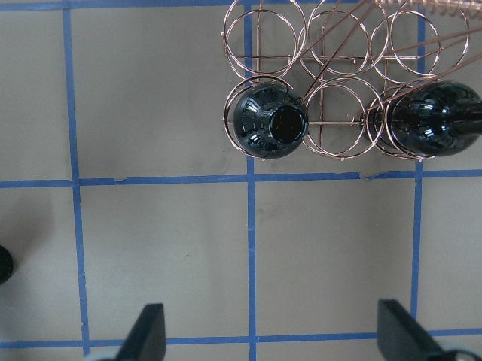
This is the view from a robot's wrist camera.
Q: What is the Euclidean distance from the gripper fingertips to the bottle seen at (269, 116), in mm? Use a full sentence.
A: The straight-line distance between the gripper tips and the bottle seen at (269, 116) is 122 mm.
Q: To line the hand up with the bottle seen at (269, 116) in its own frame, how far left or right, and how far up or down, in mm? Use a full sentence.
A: The alignment correction needed for the bottle seen at (269, 116) in the gripper frame is 6 mm to the right and 94 mm up.
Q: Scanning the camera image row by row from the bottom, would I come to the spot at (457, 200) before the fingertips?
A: No.
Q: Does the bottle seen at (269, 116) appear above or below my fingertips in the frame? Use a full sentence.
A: The bottle seen at (269, 116) appears above the fingertips in the frame.
